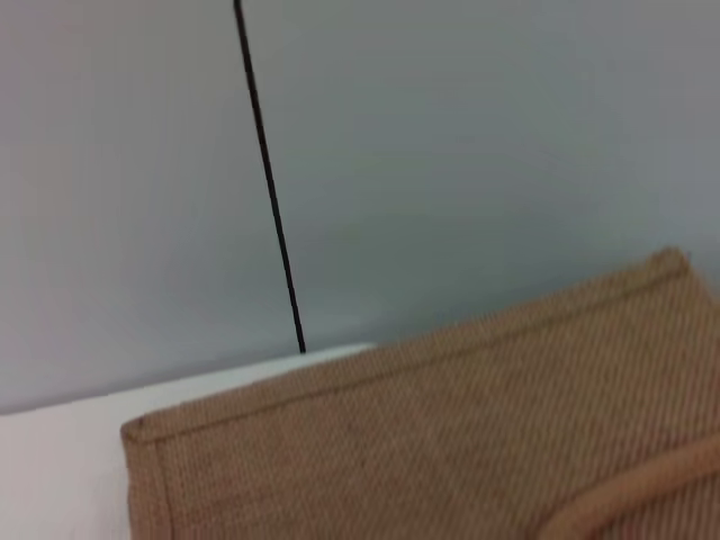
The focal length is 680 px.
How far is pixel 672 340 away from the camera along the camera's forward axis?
27.9 centimetres

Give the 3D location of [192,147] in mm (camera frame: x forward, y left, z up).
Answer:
(262, 61, 48)

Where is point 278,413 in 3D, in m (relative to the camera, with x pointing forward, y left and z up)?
(0.268, 0.029, -0.055)

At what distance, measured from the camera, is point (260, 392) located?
0.27 m

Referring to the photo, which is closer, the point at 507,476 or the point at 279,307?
the point at 507,476

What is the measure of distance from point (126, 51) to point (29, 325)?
0.13 metres

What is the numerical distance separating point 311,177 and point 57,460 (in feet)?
0.52

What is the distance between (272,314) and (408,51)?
13.5 centimetres

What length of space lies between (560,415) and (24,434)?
22.7 centimetres

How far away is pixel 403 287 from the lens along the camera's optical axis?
12.89 inches

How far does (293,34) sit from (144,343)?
15.8 centimetres

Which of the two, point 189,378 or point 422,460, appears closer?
point 422,460

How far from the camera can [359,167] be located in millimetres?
281

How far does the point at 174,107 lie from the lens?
250mm

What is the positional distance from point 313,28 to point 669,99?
155 mm

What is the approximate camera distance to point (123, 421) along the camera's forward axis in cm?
30.4

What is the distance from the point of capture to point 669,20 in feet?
0.89

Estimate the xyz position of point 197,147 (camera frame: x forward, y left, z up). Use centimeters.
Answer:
(26.2, 5.9, 4.8)

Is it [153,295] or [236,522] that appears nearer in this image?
[236,522]

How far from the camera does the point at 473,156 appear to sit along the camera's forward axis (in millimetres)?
288

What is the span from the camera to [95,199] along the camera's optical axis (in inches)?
10.54
